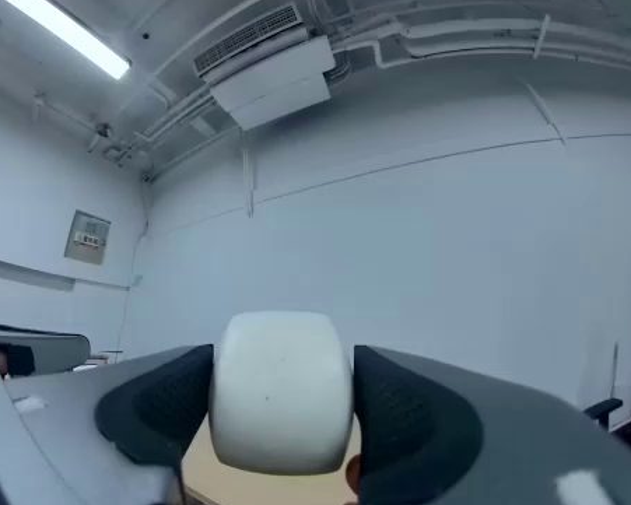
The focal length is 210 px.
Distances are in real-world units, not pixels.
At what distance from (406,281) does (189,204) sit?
78.31 inches

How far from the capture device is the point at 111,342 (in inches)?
59.84

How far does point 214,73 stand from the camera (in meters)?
1.077

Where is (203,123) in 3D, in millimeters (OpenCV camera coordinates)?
(-1056, -1258, 1679)

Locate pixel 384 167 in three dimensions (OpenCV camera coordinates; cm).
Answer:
(45.8, -55.4, 132.2)

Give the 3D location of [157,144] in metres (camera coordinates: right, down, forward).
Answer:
(-1.602, -1.121, 1.674)

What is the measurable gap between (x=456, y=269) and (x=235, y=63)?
1.850 m

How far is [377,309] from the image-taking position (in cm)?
115.0

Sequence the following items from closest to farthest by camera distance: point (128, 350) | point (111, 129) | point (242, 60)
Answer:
point (242, 60), point (111, 129), point (128, 350)

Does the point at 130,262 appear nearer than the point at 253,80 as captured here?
No

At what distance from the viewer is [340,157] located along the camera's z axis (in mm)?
1449

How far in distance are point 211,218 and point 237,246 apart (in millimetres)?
430

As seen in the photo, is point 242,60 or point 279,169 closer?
point 242,60

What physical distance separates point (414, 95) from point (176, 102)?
6.525 ft

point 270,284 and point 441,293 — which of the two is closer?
point 441,293

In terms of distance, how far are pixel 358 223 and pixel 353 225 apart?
3.8 cm

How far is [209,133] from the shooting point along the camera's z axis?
1804mm

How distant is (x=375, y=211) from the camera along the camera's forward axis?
1278 mm

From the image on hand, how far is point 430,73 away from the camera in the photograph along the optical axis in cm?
137.4

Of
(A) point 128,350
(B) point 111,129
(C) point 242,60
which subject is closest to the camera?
(C) point 242,60

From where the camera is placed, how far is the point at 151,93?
1208 mm

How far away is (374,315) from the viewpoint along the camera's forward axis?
3.761 feet

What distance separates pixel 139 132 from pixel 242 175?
1.243m
